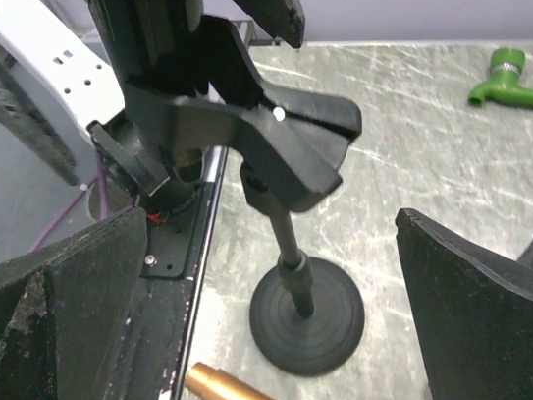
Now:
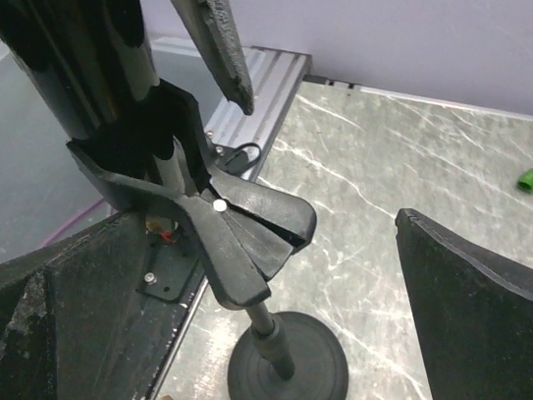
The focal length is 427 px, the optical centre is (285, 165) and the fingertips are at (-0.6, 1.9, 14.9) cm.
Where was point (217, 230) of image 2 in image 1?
[284, 135]
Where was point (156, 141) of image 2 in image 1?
[199, 72]
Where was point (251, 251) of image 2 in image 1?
[317, 148]
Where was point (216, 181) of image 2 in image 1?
[269, 93]
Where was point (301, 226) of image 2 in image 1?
[351, 120]
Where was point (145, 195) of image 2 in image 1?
[206, 118]
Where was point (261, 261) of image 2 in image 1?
[327, 156]
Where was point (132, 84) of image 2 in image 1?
[188, 15]
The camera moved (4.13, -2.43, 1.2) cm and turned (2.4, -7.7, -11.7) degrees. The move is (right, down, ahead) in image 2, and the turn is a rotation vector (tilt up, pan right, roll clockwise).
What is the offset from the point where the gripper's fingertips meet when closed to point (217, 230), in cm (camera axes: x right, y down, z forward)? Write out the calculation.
Same point in image 1: (284, 135)
Lens distortion: small
Without the rotation = (284, 135) rotated by (-2.4, 7.7, 11.7) degrees = (346, 159)
Parallax in x = 346 - 217 = 129 px
Pixels from centre = 346 - 285 = 61 px
Depth = (focal length * move right - pixels from centre * move ahead) / parallax = (427 * 4.13 - 61 * 1.2) / 129 = (1763.51 - 73.2) / 129 = 1690.31 / 129 = 13.1 cm
Right of the camera = (x - centre x) * depth / focal length = (217 - 285) * 13.1 / 427 = -2.1 cm
Down from the camera = (y - centre y) * depth / focal length = (230 - 165) * 13.1 / 427 = 2.0 cm
Offset = (right, down, depth) - fingertips = (-2.1, 2.0, 13.1) - (-0.6, 1.9, 14.9) = (-1.5, 0.1, -1.8) cm
Between the fingers? maybe
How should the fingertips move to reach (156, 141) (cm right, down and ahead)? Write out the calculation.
Same point in image 1: (199, 72)
Lens distortion: small
Without the rotation = (199, 72) rotated by (-2.4, 7.7, 11.7) degrees = (276, 82)
Parallax in x = 276 - 156 = 120 px
Pixels from centre = 276 - 285 = -9 px
Depth = (focal length * move right - pixels from centre * move ahead) / parallax = (427 * 4.13 - (-9) * 1.2) / 120 = (1763.51 - (-10.8)) / 120 = 1774.31 / 120 = 14.8 cm
Right of the camera = (x - centre x) * depth / focal length = (156 - 285) * 14.8 / 427 = -4.5 cm
Down from the camera = (y - centre y) * depth / focal length = (141 - 165) * 14.8 / 427 = -0.8 cm
Offset = (right, down, depth) - fingertips = (-4.5, -0.8, 14.8) - (-0.6, 1.9, 14.9) = (-3.9, -2.7, -0.1) cm
Between the fingers? no
